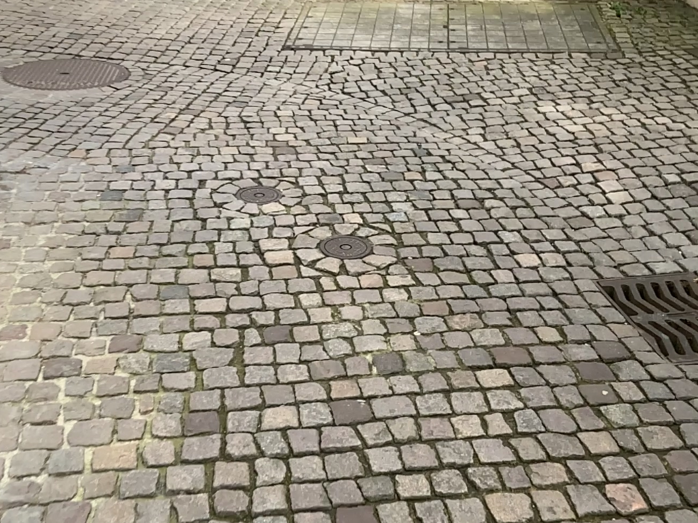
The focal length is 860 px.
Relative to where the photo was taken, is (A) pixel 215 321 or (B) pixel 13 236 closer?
(A) pixel 215 321

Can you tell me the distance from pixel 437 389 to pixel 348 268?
764mm

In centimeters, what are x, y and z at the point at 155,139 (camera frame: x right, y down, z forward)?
(-94, -59, 416)

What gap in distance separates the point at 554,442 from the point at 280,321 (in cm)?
94

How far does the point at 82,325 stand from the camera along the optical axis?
266 cm

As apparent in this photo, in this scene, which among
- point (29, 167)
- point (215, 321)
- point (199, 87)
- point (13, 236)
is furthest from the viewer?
point (199, 87)

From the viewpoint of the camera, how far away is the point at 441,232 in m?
3.33

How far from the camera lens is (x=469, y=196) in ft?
12.0

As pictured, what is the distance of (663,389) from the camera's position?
245 cm

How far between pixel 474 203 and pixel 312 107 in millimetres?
1431

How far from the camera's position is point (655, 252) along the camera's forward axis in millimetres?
3231

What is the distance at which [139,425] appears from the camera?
2.22m

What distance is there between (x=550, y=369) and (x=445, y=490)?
64cm

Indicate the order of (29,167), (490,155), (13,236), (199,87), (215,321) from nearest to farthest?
(215,321), (13,236), (29,167), (490,155), (199,87)

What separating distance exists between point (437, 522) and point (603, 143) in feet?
8.96

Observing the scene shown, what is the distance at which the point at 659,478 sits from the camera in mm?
2108

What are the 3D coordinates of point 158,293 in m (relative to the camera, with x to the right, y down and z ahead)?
(-0.63, 0.10, 2.86)

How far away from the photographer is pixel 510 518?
1.97m

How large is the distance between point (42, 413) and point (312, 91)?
307cm

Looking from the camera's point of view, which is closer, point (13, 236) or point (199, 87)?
point (13, 236)

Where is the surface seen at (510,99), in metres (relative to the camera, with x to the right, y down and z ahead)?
(0.90, -0.91, 4.80)

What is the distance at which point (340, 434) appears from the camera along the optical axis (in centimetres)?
223
